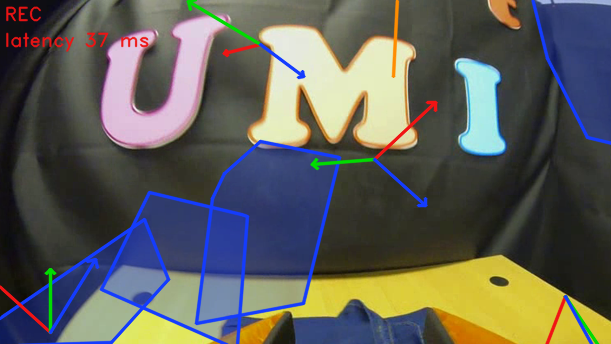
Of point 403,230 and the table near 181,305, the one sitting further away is point 403,230.
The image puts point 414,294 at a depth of 0.454 m.
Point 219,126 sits 0.476 m from the camera.
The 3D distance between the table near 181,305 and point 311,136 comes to 0.464 m.
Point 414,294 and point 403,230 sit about 0.165 m from each other.
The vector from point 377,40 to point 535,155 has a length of 0.562 m.
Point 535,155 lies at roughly 0.534 m from the camera.
